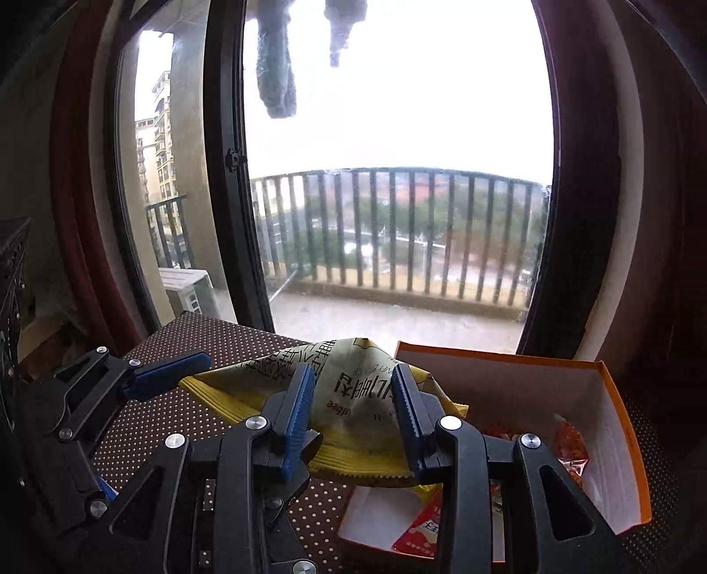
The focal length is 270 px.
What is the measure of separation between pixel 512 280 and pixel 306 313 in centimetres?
51.6

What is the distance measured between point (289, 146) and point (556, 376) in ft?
2.07

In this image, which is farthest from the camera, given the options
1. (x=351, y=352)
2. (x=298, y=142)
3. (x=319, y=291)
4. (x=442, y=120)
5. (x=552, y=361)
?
(x=319, y=291)

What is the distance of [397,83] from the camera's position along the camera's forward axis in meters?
0.38

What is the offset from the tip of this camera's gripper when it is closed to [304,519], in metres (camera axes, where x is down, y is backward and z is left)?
(0.191, -0.089, 0.054)

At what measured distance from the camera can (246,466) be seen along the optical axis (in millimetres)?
60

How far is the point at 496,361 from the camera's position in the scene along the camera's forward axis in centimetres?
27.6

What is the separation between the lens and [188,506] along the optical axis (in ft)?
0.16

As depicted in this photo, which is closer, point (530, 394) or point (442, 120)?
point (530, 394)

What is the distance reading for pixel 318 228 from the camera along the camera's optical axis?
0.60 metres

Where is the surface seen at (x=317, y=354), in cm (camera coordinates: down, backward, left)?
(2.6, -13.6, 1.9)

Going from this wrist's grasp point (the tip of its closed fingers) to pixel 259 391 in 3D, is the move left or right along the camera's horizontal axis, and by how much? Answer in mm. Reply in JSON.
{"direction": "left", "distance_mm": 52}

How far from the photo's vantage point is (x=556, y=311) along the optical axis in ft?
1.38

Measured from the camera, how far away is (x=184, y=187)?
1937 mm

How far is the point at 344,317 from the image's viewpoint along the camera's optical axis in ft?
2.28

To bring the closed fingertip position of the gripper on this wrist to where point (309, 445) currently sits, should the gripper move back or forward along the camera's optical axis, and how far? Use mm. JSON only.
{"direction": "back", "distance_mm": 30}

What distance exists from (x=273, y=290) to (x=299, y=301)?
3.31 inches

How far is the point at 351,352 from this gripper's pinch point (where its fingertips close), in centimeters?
1.4

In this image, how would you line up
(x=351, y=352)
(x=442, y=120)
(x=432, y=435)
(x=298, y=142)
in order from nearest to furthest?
(x=432, y=435), (x=351, y=352), (x=442, y=120), (x=298, y=142)

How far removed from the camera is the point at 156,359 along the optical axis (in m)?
0.44

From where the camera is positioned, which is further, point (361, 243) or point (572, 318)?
point (361, 243)

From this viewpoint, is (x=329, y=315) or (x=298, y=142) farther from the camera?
(x=329, y=315)

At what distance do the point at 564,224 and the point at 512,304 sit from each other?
21.6cm

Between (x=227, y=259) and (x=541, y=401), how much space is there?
0.71m

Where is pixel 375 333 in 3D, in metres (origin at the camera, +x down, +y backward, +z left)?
(0.077, -0.687, -0.051)

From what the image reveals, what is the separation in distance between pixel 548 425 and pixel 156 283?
1565mm

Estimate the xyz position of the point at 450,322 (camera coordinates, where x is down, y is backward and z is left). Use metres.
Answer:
(0.044, -0.596, -0.216)
